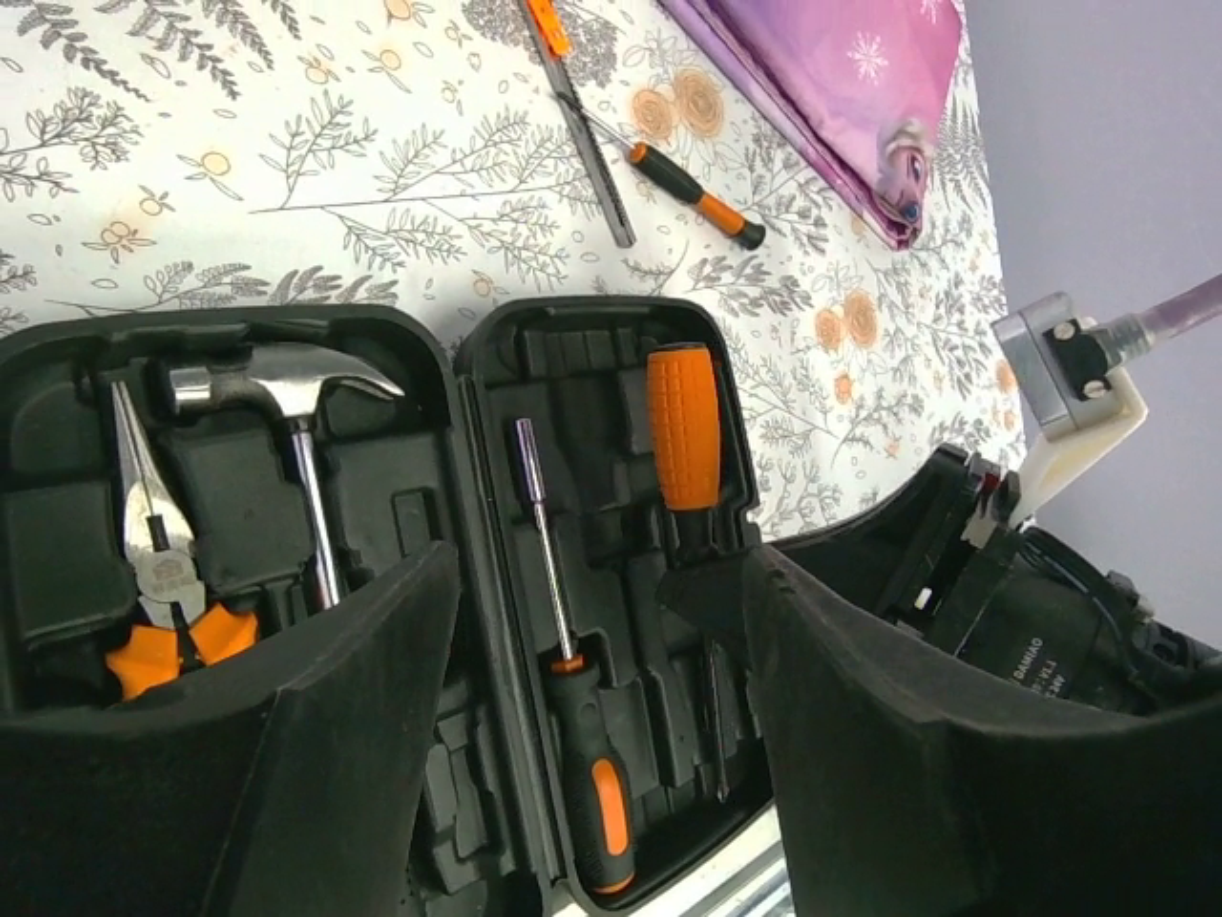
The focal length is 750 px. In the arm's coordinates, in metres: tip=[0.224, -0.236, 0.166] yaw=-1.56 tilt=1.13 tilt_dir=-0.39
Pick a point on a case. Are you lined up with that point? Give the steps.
Case: at (417, 467)
Going straight down, the gripper lands at: (353, 556)
Error right in the image ≈ 0.021 m
Error up in the image ≈ 0.032 m
Image right, in the arm's axes = (cos(yaw), sin(yaw)) = (cos(-1.56), sin(-1.56)) = (0.011, -1.000)
Image up, in the arm's axes = (-sin(yaw), cos(yaw)) = (1.000, 0.011)
Move = error right × image right + error up × image up = 0.021 × (0.011, -1.000) + 0.032 × (1.000, 0.011) = (0.032, -0.021) m
Goal = tip + move = (0.224, -0.236) + (0.032, -0.021) = (0.256, -0.257) m
Length of the move = √(0.032² + (-0.021)²) = 0.038 m
Lined up (within 0.02 m)? 0.038 ≥ 0.02, so no
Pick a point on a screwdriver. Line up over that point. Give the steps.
Screwdriver: at (646, 157)
Going straight down, the gripper lands at: (353, 556)
Error right in the image ≈ 0.145 m
Error up in the image ≈ 0.197 m
Image right, in the arm's axes = (cos(yaw), sin(yaw)) = (cos(-1.56), sin(-1.56)) = (0.011, -1.000)
Image up, in the arm's axes = (-sin(yaw), cos(yaw)) = (1.000, 0.011)
Move = error right × image right + error up × image up = 0.145 × (0.011, -1.000) + 0.197 × (1.000, 0.011) = (0.199, -0.143) m
Goal = tip + move = (0.224, -0.236) + (0.199, -0.143) = (0.423, -0.379) m
Length of the move = √(0.199² + (-0.143)²) = 0.245 m
Lined up before the move (within 0.02 m)? 0.245 ≥ 0.02, so no
